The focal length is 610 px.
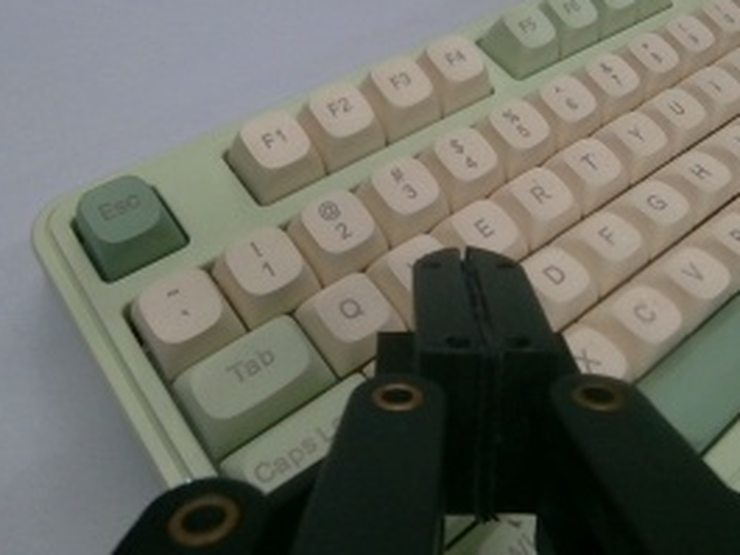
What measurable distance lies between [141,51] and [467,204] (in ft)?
0.47

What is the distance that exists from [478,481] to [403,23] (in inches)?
8.00

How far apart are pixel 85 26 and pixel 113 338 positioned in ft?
0.51

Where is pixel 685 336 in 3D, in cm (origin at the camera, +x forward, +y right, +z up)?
(13.3, 7.1, -1.3)

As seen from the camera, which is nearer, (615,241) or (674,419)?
(674,419)

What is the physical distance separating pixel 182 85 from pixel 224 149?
0.07 meters

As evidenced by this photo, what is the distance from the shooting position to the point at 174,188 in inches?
5.76

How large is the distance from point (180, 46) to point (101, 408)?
139 millimetres

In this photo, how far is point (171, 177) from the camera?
0.484 feet

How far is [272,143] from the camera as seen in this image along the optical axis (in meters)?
0.14

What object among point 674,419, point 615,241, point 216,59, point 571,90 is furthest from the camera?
point 216,59

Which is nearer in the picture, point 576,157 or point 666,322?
point 666,322

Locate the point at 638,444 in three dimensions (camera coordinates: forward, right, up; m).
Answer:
(0.060, 0.027, -0.017)

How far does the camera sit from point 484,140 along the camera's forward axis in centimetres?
15.2

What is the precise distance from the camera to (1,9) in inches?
9.08

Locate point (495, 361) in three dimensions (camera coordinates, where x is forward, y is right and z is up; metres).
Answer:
(0.075, 0.016, -0.010)

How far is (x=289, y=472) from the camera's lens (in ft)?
0.36

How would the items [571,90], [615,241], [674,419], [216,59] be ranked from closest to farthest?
1. [674,419]
2. [615,241]
3. [571,90]
4. [216,59]

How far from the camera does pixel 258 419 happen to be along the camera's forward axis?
117 mm

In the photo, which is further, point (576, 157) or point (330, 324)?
point (576, 157)

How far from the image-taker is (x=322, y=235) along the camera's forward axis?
0.13 metres

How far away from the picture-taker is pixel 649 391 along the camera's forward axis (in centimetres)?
12.3

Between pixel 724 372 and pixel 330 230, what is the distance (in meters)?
0.09
